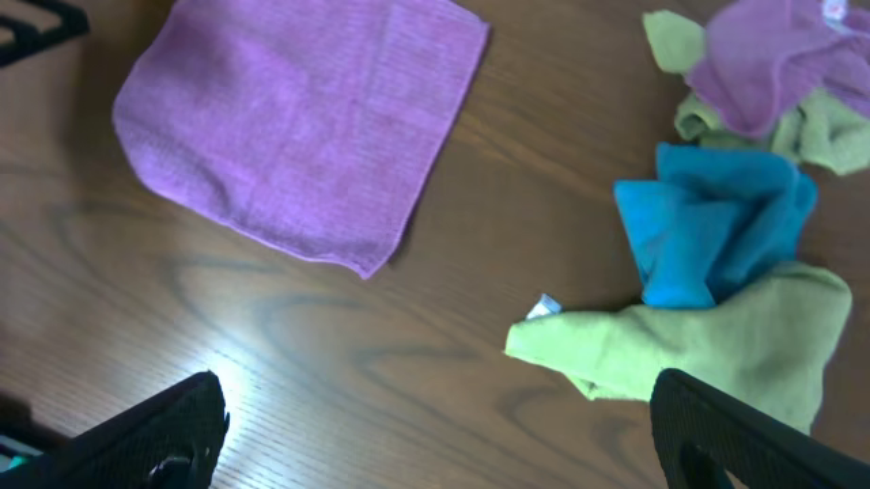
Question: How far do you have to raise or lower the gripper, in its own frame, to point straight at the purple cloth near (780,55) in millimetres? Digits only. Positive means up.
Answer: 63

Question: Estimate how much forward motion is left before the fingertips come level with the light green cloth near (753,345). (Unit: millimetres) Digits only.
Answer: 231

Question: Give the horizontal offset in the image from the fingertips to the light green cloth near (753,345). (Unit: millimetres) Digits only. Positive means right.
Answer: 272

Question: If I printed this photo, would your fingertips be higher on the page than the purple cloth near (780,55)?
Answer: no

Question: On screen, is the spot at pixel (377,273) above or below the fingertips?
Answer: above

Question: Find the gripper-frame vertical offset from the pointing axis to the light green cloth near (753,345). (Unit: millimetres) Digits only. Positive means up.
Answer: -162

